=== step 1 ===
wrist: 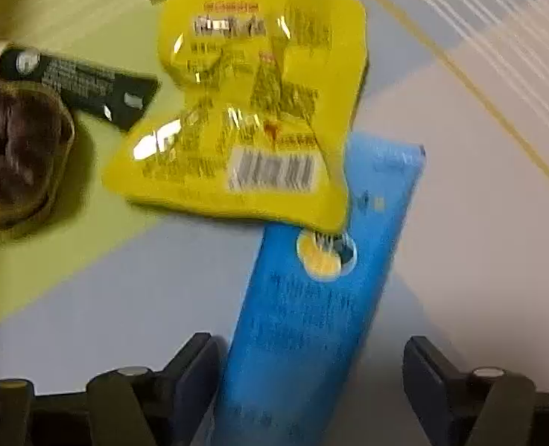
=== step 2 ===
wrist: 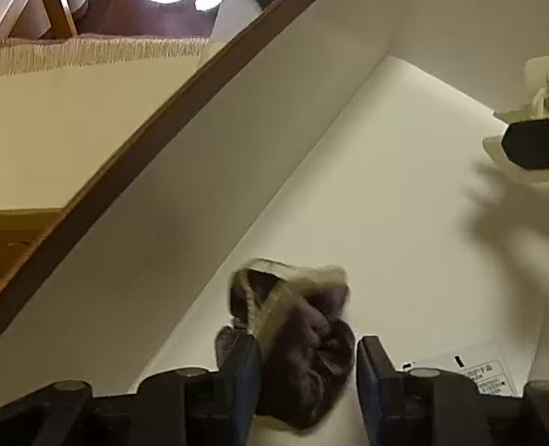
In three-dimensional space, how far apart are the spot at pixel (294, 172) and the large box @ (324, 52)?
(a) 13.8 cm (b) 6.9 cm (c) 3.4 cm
b
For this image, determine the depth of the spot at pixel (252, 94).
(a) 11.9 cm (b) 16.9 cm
b
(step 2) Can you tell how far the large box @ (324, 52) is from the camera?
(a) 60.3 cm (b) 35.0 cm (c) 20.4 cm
c
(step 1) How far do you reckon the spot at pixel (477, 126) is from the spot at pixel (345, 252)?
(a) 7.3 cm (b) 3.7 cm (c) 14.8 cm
a
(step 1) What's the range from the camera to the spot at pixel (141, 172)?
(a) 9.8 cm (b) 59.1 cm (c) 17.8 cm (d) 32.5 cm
c
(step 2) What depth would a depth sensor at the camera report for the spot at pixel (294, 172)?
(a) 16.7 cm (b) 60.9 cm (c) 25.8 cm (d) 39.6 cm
c
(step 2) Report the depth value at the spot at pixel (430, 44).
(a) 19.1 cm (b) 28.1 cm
b
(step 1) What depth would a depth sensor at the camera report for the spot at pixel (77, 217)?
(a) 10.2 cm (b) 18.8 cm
b
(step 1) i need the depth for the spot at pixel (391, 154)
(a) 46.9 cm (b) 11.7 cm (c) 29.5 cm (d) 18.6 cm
d
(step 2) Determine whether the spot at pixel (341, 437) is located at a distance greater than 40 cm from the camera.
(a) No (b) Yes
a
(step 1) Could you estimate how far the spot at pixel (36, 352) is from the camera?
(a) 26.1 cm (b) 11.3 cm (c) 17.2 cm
c
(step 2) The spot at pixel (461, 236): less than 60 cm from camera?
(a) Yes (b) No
a
